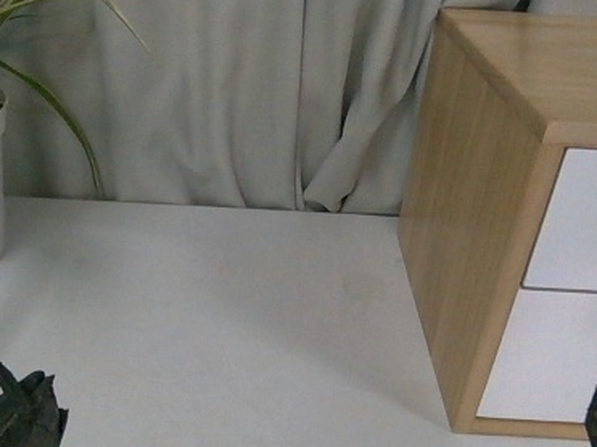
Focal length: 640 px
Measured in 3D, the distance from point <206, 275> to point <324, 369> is 5.9 inches.
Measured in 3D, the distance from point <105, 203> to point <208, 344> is 9.8 inches.
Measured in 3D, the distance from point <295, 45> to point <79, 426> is 13.7 inches.
